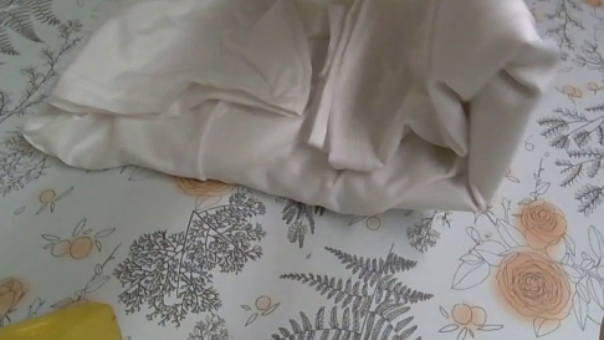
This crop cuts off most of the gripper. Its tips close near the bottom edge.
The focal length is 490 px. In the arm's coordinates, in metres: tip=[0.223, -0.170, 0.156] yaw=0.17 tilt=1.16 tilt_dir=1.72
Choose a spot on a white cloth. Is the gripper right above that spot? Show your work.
White cloth: pixel (378, 96)
Where the gripper would land: below the picture
Gap right in the picture ≈ 0.016 m
Gap up in the picture ≈ 0.165 m
Picture right, in the arm's axes = (cos(yaw), sin(yaw)) = (cos(0.17), sin(0.17)) = (0.986, 0.169)
Picture up, in the arm's axes = (-sin(yaw), cos(yaw)) = (-0.169, 0.986)
Move = gap right · picture right + gap up · picture up = 0.016 · (0.986, 0.169) + 0.165 · (-0.169, 0.986) = (-0.012, 0.165) m
Goal = tip + move = (0.223, -0.170) + (-0.012, 0.165) = (0.211, -0.005) m
Distance to move = √((-0.012)² + 0.165²) = 0.165 m
Lined up (within 0.02 m)? 0.165 ≥ 0.02, so no
